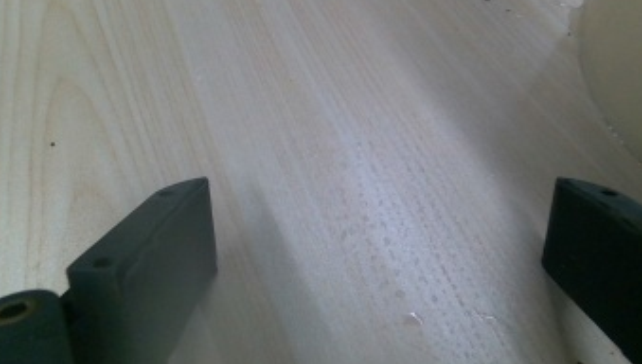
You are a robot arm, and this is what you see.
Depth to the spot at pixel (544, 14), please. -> 0.139 meters
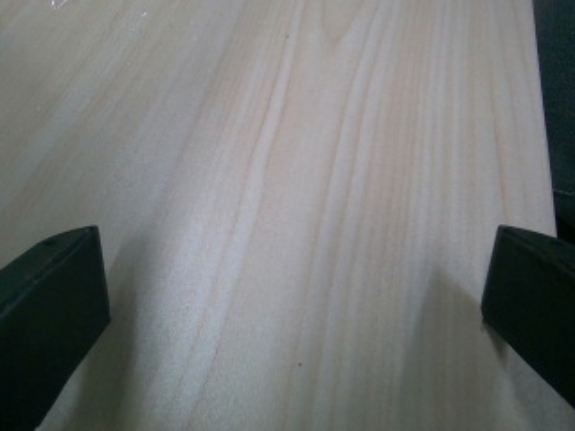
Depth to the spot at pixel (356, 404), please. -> 0.091 meters
